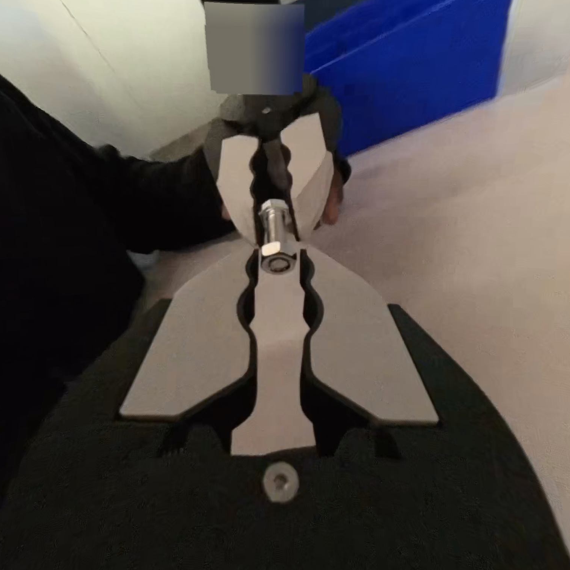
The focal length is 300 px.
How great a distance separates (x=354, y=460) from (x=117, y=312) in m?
0.320

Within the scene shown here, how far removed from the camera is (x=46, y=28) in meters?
0.996

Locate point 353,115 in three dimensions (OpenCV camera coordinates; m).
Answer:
(0.073, -0.183, 0.319)

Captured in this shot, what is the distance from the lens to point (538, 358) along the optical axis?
156 mm

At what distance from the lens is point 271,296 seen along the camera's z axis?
263 mm

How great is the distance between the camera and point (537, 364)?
0.155 m

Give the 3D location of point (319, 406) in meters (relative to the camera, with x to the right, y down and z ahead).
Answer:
(0.008, 0.028, 0.074)

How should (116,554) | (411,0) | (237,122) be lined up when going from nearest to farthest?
(116,554) → (237,122) → (411,0)

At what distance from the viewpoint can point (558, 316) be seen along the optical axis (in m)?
0.164

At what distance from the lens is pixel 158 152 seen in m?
1.360

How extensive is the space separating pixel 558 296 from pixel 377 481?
0.592 feet

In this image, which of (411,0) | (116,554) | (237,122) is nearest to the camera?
(116,554)

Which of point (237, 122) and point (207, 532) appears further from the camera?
point (237, 122)

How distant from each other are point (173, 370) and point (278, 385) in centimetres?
14.6

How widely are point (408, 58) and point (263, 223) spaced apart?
246 millimetres

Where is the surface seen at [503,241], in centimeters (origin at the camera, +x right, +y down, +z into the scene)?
(14.5, -3.0, 20.3)

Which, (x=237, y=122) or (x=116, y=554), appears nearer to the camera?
(x=116, y=554)

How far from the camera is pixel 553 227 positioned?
0.193 metres

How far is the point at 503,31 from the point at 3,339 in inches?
18.18

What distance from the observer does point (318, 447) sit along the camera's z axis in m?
0.173

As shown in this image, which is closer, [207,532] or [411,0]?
[207,532]

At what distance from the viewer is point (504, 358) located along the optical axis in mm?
163

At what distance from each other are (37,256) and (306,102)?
237 mm
